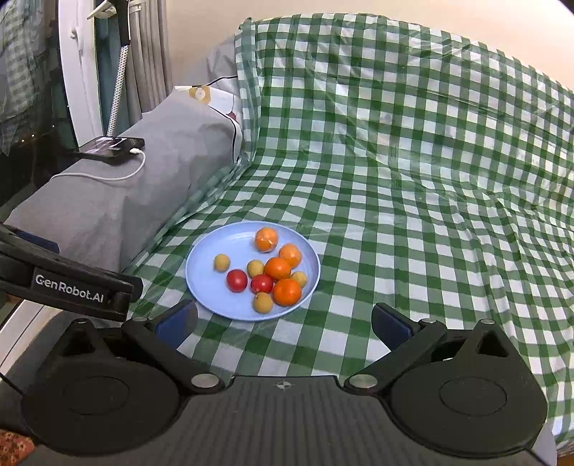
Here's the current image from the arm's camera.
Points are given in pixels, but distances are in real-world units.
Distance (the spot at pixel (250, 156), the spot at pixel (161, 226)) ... 306 millimeters
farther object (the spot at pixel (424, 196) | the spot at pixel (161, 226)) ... The spot at pixel (424, 196)
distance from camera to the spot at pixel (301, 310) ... 353 millimeters
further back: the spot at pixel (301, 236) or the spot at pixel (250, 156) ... The spot at pixel (250, 156)
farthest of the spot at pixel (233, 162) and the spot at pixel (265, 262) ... The spot at pixel (233, 162)
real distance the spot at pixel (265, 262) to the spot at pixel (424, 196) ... 416 millimeters
